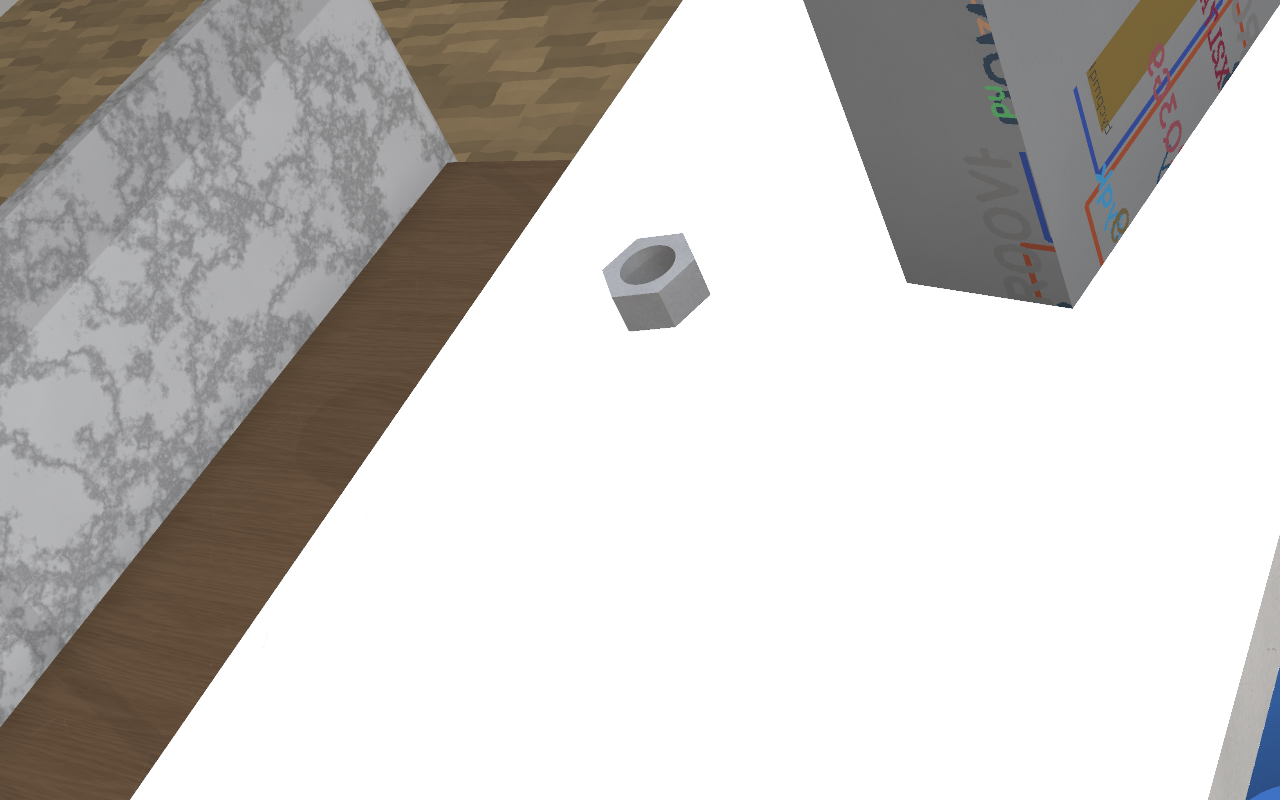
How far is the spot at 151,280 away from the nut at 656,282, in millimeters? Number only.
1095

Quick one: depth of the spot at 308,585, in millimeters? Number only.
355

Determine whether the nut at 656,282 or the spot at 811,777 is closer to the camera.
spot at 811,777

